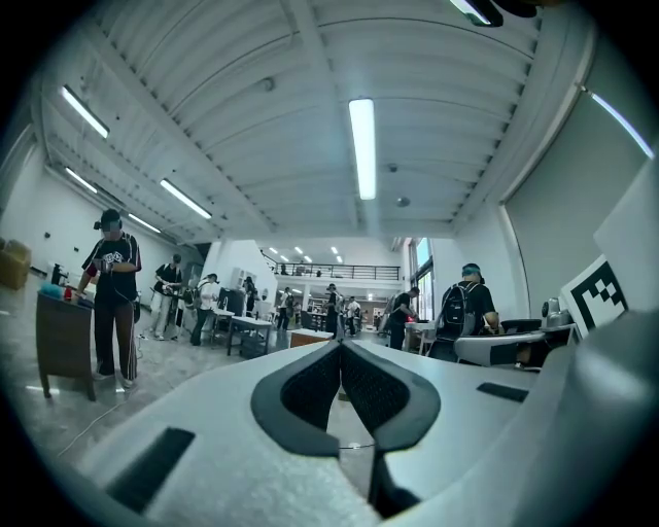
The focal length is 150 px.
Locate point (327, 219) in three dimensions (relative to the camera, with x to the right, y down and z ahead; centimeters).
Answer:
(-11.4, -86.4, 301.2)

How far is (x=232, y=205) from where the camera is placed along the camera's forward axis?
8.714ft

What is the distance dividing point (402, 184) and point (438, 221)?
1.267 metres

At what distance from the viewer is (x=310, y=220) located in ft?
10.147

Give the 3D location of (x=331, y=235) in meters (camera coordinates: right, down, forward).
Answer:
(-0.055, -0.576, 3.147)

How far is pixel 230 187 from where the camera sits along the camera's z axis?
2088mm

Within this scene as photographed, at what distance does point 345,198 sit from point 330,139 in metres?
0.999

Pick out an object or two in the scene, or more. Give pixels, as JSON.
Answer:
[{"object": "cabinet", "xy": [61, 340]}]

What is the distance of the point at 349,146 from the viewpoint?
1505 mm

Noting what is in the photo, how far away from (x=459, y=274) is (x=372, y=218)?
1.974 metres

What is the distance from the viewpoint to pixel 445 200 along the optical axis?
6.765ft

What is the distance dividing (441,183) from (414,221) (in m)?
0.989

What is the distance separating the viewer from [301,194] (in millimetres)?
2349

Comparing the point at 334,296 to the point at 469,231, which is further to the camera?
the point at 334,296

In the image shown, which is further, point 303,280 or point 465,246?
point 303,280

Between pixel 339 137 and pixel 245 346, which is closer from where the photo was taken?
pixel 339 137

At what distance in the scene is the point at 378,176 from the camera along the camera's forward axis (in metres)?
1.883

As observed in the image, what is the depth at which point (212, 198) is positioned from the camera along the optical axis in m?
2.425
